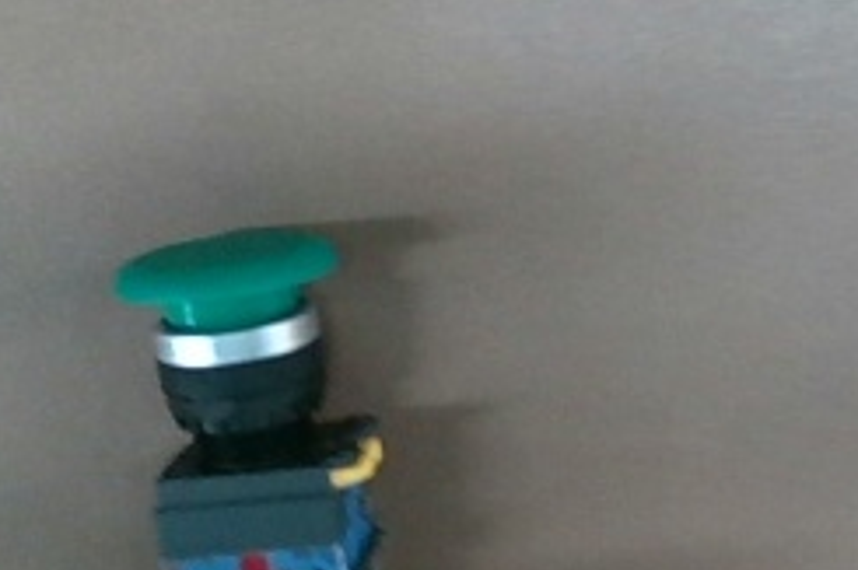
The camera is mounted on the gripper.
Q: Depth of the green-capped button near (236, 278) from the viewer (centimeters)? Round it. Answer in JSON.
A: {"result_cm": 25}
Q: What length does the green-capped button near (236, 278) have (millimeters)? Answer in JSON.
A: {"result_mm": 37}
